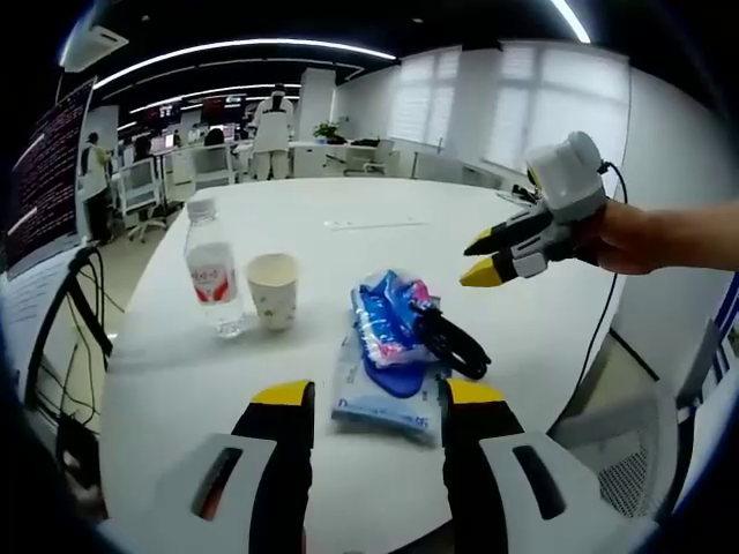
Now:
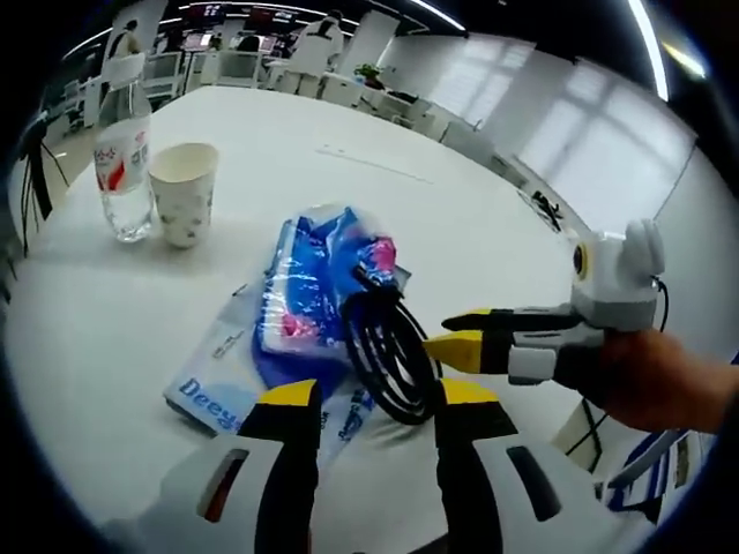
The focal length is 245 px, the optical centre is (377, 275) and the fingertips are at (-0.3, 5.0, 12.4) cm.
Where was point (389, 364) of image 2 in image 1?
[448, 355]
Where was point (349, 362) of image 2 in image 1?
[427, 359]
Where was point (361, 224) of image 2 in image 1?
[400, 277]
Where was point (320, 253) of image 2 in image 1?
[380, 304]
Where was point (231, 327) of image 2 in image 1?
[349, 363]
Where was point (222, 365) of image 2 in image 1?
[355, 385]
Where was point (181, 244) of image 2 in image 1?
[281, 326]
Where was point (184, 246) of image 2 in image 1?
[283, 328]
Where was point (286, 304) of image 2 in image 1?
[377, 339]
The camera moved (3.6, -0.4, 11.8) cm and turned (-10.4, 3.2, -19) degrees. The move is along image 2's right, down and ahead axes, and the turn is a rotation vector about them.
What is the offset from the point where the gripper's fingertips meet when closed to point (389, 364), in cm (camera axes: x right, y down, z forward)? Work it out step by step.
Match in image 1: (448, 355)
Lens distortion: too large to triangulate
Depth by eye ≈ 15.6 cm
Right of the camera ≈ 0.8 cm
Down from the camera ≈ 6.0 cm
From the fingertips = (right, down, depth) - fingertips = (0.8, 6.0, 15.6) - (-0.3, 5.0, 12.4) = (1.1, 1.0, 3.2) cm
Would closing now pinch that exact spot? no
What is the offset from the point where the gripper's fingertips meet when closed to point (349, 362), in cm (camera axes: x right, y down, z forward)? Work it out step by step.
Match in image 1: (427, 359)
Lens distortion: too large to triangulate
Depth by eye ≈ 16.5 cm
Right of the camera ≈ -2.0 cm
Down from the camera ≈ 6.2 cm
From the fingertips = (right, down, depth) - fingertips = (-2.0, 6.2, 16.5) - (-0.3, 5.0, 12.4) = (-1.7, 1.2, 4.1) cm
Would closing now pinch that exact spot? no
